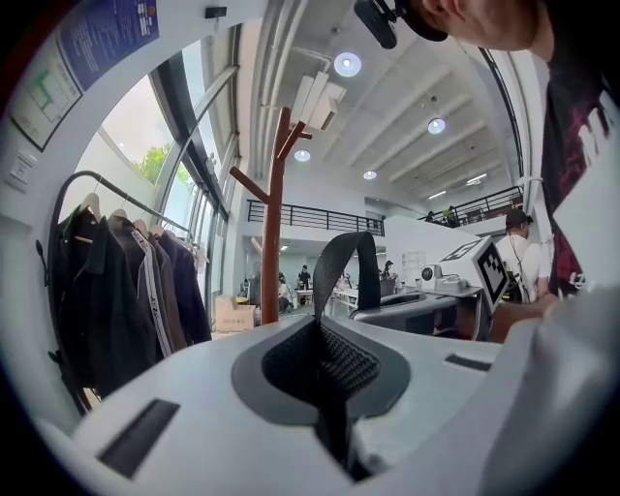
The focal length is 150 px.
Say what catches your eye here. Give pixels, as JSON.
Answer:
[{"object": "strap", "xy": [331, 263]}]

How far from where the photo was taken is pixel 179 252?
24.03 inches

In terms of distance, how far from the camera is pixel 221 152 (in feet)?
8.241

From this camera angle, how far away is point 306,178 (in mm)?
5422

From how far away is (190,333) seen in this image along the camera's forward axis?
21.76 inches

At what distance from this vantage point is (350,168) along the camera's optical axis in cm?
614.5

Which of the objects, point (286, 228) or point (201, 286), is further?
point (286, 228)

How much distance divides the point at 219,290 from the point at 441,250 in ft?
22.478

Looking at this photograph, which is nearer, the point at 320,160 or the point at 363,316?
the point at 363,316

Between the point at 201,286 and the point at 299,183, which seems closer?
the point at 201,286

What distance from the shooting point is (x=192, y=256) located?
26.45 inches

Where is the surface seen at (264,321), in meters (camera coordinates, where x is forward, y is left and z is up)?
(0.235, 0.083, -0.132)

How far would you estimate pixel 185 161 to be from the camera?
1183 mm

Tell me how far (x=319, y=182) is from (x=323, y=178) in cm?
27.9

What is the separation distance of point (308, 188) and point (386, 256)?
14.577 feet

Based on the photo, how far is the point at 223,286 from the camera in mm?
3230

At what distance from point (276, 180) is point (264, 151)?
4.802 metres

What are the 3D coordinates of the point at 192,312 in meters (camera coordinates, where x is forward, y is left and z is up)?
(0.585, 0.611, -0.337)
